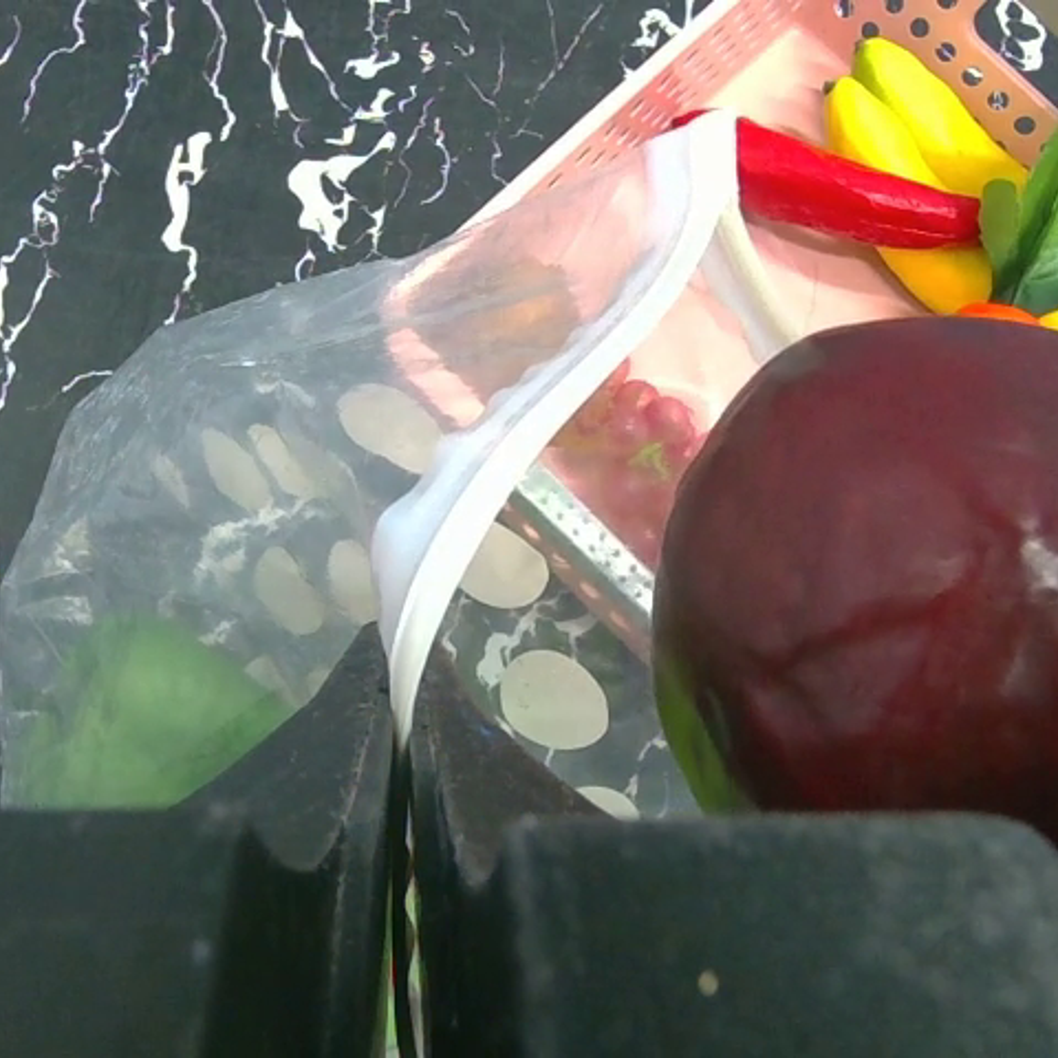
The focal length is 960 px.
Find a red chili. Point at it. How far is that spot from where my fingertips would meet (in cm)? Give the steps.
Where the fingertips would meet: at (399, 652), depth ~ 14.9 cm
Red chili: at (805, 188), depth ~ 36.2 cm
Forward = object depth - fingertip depth = 36.2 - 14.9 = 21.3 cm
Right of the fingertips ~ 15.2 cm
Down from the fingertips ~ -15.1 cm
Total distance = sqrt(forward**2 + right**2 + down**2) = sqrt(21.3**2 + 15.2**2 + (-15.1)**2) = 30.2 cm
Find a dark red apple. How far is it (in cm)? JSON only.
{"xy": [999, 607], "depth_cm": 8.9}
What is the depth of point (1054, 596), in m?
0.089
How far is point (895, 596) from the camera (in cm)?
9.3
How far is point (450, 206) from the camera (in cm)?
38.2
